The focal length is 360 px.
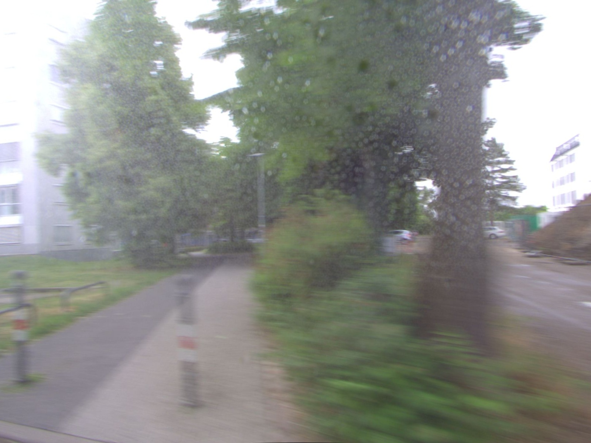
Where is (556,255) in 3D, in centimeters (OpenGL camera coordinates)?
(1117, -141, -1537)

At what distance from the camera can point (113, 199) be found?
15.7 metres

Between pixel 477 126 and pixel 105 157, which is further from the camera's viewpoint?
pixel 105 157

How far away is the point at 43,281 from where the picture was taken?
1309 cm

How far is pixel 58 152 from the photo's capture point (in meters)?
16.1

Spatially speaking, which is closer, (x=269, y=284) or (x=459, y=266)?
(x=459, y=266)

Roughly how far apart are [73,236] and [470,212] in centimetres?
3350

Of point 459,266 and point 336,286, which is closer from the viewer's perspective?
point 459,266

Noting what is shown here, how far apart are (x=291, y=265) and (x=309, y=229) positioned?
1.82 m

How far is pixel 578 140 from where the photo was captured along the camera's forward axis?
242 feet

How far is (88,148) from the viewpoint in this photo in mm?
16724

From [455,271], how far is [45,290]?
1152cm

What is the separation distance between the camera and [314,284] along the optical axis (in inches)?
194

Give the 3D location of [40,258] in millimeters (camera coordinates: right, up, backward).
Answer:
(-17360, -2453, -24838)

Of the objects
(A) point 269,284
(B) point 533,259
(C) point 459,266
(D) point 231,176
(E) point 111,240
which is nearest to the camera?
(C) point 459,266

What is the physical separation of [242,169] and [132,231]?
5.58 m

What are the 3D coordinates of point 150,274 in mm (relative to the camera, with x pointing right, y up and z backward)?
(-5815, -2034, -14596)

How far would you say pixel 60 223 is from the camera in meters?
28.8

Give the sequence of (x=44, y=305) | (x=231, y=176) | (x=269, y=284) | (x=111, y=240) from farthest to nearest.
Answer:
(x=231, y=176) > (x=111, y=240) > (x=44, y=305) > (x=269, y=284)

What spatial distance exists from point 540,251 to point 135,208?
18485 mm

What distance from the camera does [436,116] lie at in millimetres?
2840

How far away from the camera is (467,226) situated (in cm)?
256

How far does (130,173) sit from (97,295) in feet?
28.7
